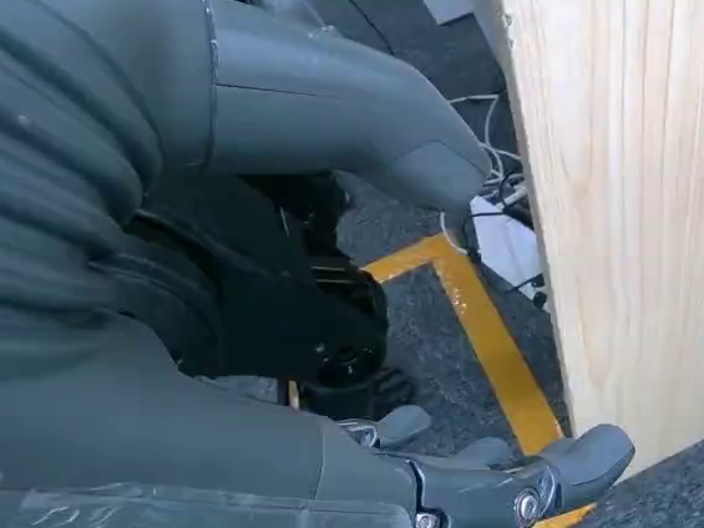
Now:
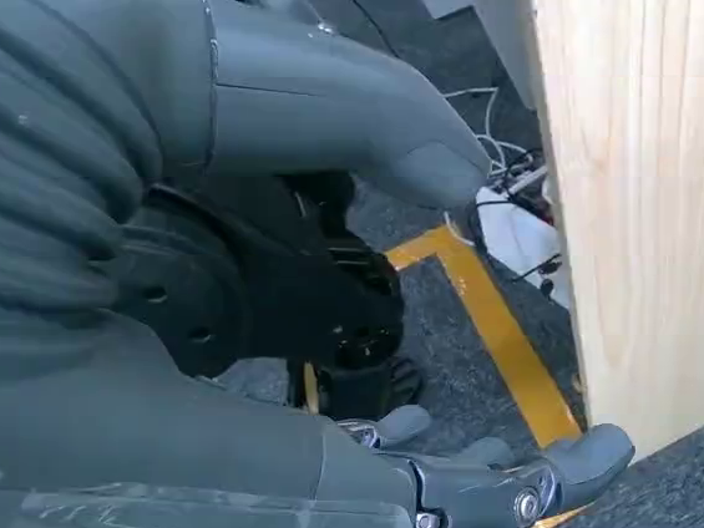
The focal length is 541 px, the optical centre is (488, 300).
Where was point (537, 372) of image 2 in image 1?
[528, 386]
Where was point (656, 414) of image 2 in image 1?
[643, 433]
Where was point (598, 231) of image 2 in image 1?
[581, 255]
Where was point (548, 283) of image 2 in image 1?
[541, 296]
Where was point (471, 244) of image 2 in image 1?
[466, 253]
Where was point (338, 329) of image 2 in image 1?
[320, 347]
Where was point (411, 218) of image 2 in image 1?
[408, 226]
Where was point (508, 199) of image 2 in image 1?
[503, 211]
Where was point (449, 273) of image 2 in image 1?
[443, 282]
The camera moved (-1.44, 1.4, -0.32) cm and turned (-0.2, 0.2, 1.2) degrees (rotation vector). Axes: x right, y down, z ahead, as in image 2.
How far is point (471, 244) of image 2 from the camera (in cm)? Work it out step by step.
Match in image 1: (466, 253)
Lens distortion: small
Corrected for the turn = (466, 253) rotated by (0.2, -0.2, -1.2) degrees = (463, 252)
Disparity in x = 463 − 471 = -8 px, too small to triangulate
Estimated depth ≈ 96.4 cm
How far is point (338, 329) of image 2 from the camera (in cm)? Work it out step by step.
Match in image 1: (320, 347)
Lens distortion: small
Corrected for the turn = (320, 347) rotated by (0.2, -0.2, -1.2) degrees = (319, 349)
Disparity in y = 349 − 329 = 20 px
Pixels from centre = 349 − 300 = 49 px
Depth = (focal length × move down − pixels from centre × move ahead) ÷ disparity = (541 × 1.4 − 49 × (-0.32)) ÷ 20 = (757.4 − (-15.68)) ÷ 20 = 773.08 ÷ 20 = 38.7 cm
